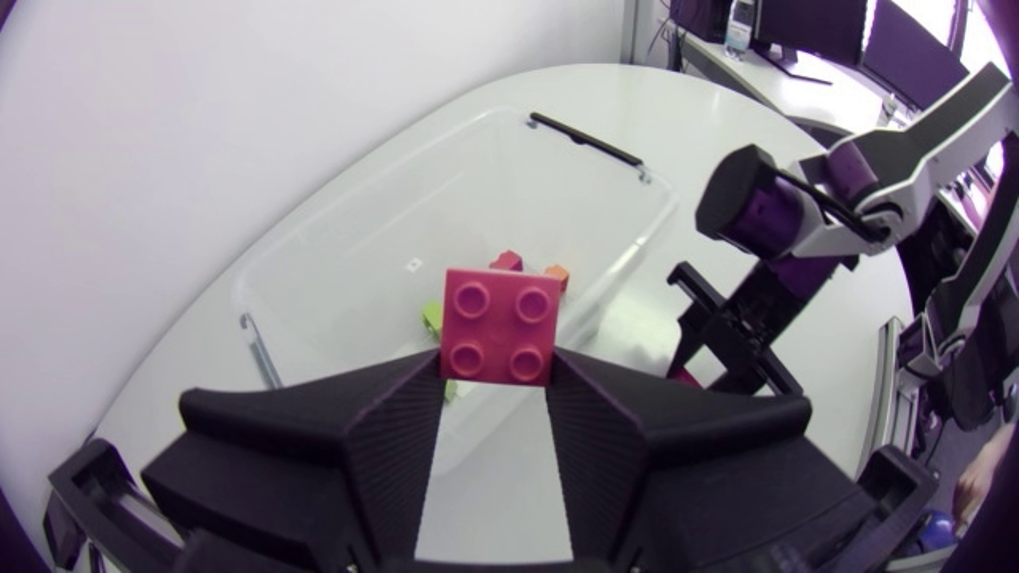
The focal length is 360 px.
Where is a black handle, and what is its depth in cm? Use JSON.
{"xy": [575, 134], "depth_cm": 26.3}
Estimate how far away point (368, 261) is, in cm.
28.5
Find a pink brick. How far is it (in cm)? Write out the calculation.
Pixel: (500, 309)
Edge pixels: (443, 321), (554, 332)
Size in the image = √((554 − 443)² + (332 − 321)²) = 112 px
Physical size ≈ 3.1 cm
Distance = focal length × physical size / size in the image = 360 × 3.1 / 112 = 10.0 cm
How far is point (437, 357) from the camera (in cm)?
9.6
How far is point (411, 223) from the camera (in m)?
0.299
